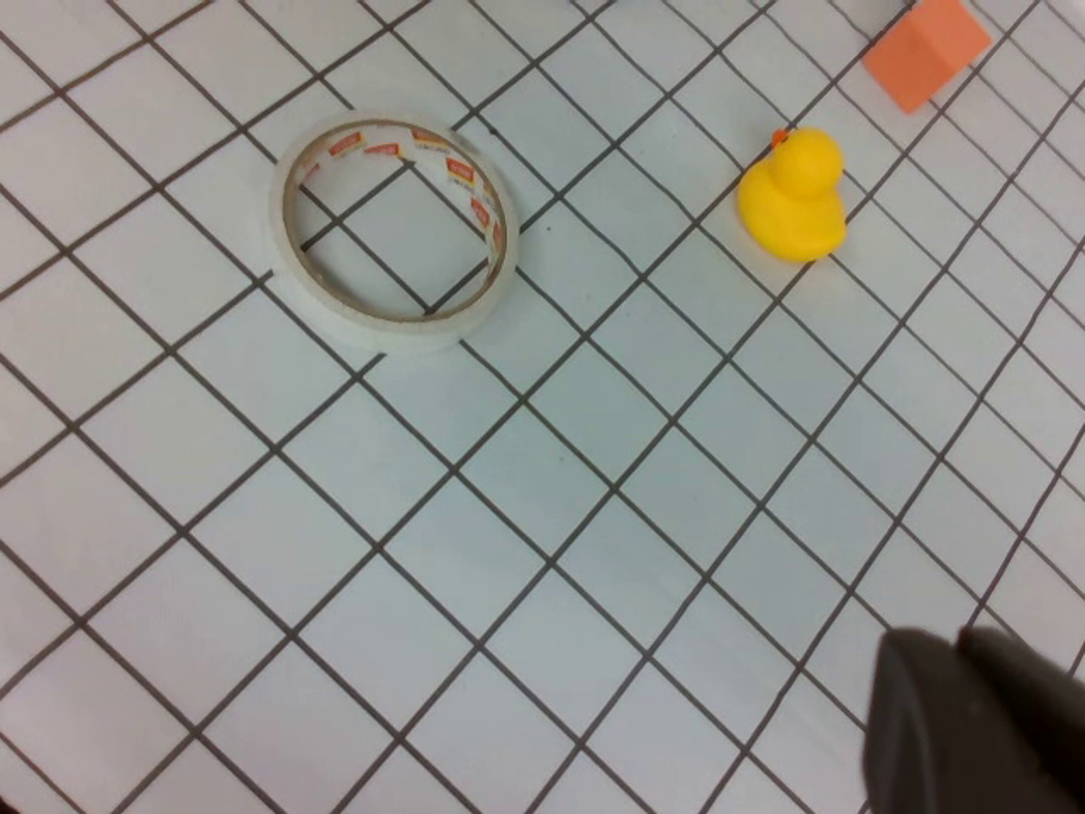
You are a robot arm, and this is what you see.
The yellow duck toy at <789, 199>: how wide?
1.6 inches
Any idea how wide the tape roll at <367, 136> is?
3.6 inches
